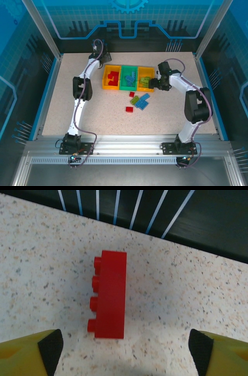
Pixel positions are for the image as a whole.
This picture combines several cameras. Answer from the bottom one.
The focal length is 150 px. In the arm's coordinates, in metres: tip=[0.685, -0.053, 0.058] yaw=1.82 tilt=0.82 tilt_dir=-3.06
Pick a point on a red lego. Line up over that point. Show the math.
Red lego: at (110, 294)
Spot straight below the gripper: (123, 337)
Offset right in the picture ≈ -0.010 m
Offset up in the picture ≈ 0.029 m
Picture right, in the arm's axes = (cos(yaw), sin(yaw)) = (cos(1.82), sin(1.82)) = (-0.247, 0.969)
Picture up, in the arm's axes = (-sin(yaw), cos(yaw)) = (-0.969, -0.247)
Move = offset right * picture right + offset up * picture up = -0.010 * (-0.247, 0.969) + 0.029 * (-0.969, -0.247) = (-0.026, -0.017) m
Goal = tip + move = (0.685, -0.053) + (-0.026, -0.017) = (0.659, -0.070) m
Length of the move = sqrt((-0.026)^2 + (-0.017)^2) = 0.031 m
Lined up before moving (within 0.02 m)? 0.031 >= 0.02, so no
